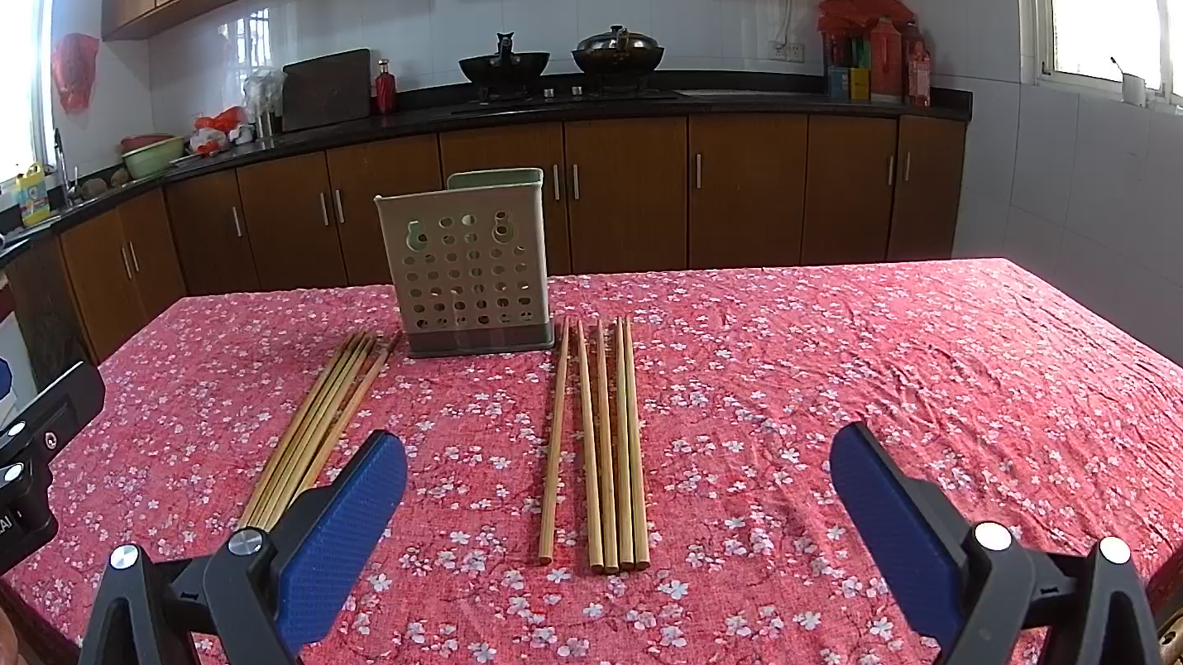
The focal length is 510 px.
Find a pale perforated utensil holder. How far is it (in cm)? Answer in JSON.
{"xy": [471, 278], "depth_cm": 40.1}
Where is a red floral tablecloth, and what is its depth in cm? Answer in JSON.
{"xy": [869, 394], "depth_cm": 35.0}
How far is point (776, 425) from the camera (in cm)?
32.5
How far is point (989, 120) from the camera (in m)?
1.493
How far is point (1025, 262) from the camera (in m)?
1.410
